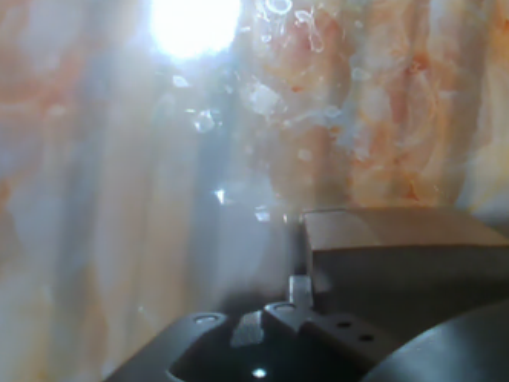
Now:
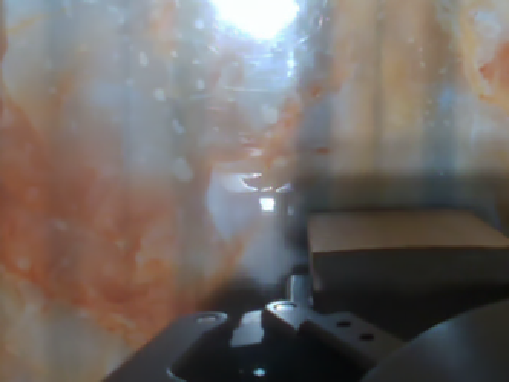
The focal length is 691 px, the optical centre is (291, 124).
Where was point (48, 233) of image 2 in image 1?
out of view
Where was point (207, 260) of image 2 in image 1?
out of view
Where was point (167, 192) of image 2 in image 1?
out of view
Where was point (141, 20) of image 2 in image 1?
out of view
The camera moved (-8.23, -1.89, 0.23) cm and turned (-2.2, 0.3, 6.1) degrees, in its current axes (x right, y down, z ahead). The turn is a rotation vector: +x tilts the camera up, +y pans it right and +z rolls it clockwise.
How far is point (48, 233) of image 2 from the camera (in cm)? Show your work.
Match in image 1: out of view, so can't triangulate
Depth ≈ 25.0 cm
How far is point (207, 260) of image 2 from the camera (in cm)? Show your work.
Match in image 1: out of view, so can't triangulate
Depth ≈ 25.2 cm
